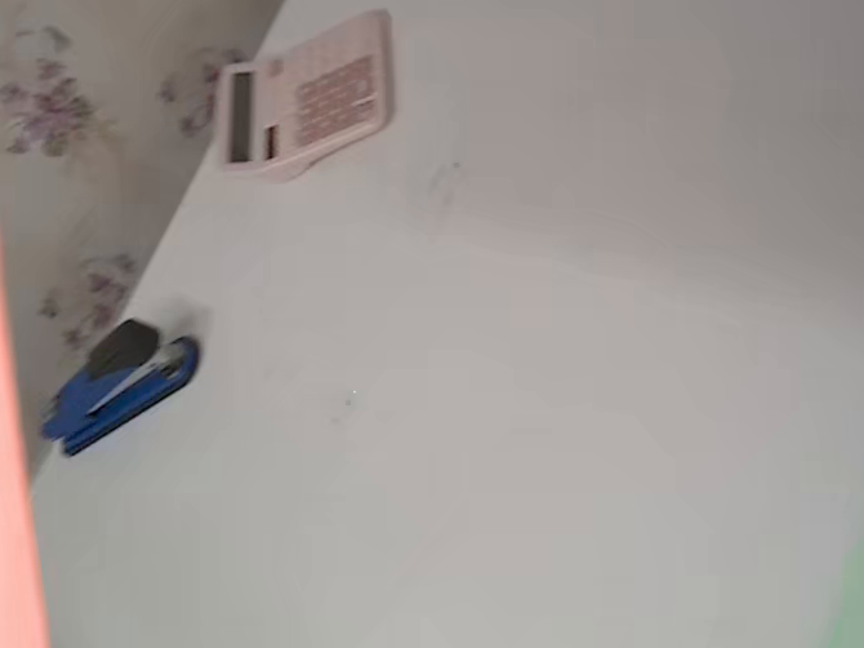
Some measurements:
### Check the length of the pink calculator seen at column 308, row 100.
150 millimetres

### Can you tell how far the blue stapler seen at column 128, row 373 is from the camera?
669 millimetres

